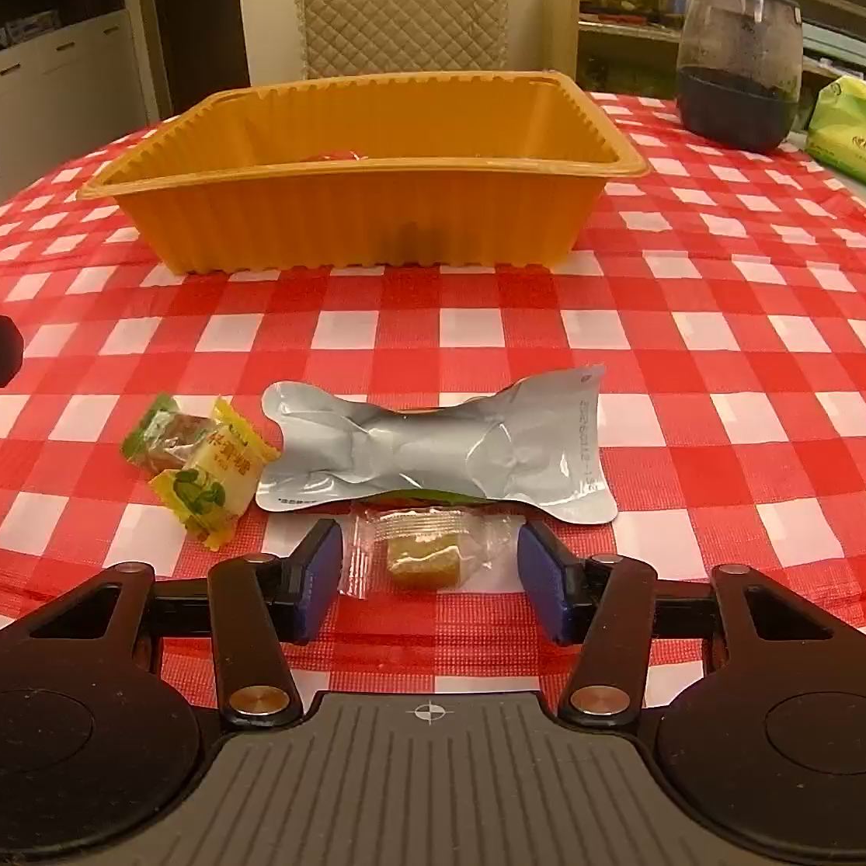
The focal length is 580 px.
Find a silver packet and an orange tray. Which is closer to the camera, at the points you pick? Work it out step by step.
Silver packet: at (523, 443), depth ≈ 18.3 cm
Orange tray: at (475, 169), depth ≈ 22.8 cm
Comparison: 18.3 < 22.8
Closer to the camera: silver packet
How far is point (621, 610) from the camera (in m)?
0.077
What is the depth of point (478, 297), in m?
0.271
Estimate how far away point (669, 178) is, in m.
0.390
